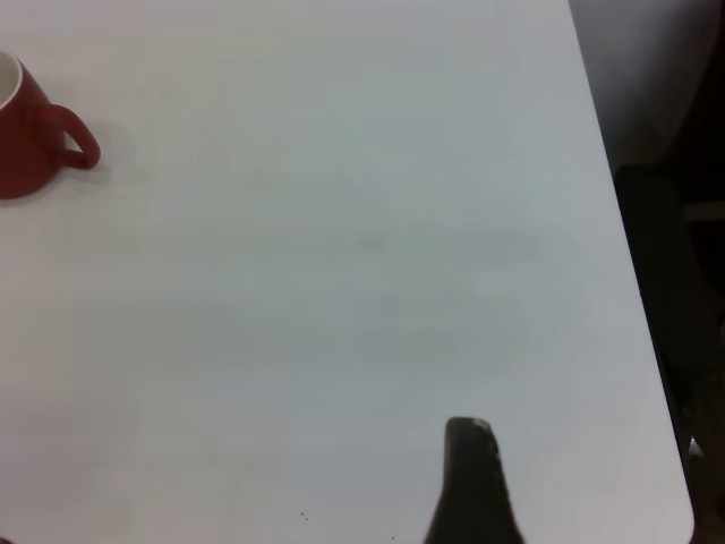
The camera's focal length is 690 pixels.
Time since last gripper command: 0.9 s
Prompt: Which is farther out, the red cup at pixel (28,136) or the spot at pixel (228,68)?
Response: the spot at pixel (228,68)

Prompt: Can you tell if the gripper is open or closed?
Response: Unclear from this view

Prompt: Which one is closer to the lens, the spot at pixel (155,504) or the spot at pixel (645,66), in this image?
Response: the spot at pixel (155,504)

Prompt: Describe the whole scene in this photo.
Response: The view looks down on a mostly empty white tabletop with a red mug at the left edge, its handle pointing right. A dark, blurry finger-like shape rises from the bottom edge, and the area past the right side of the table is dark.

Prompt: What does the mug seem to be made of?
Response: It looks like glazed ceramic.

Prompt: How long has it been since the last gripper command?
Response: It has been 0.9 s since the last gripper command.

